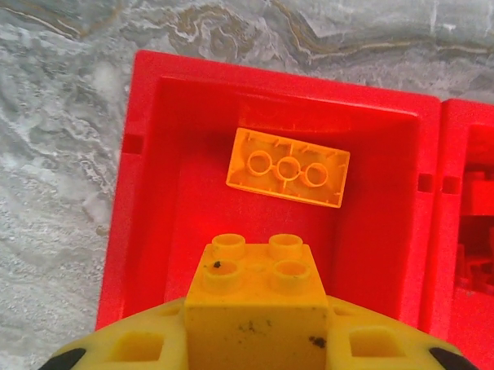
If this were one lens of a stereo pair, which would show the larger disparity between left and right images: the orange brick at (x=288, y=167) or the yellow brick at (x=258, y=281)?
The yellow brick.
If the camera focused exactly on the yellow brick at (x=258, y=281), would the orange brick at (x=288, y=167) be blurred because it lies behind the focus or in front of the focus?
Behind the focus.
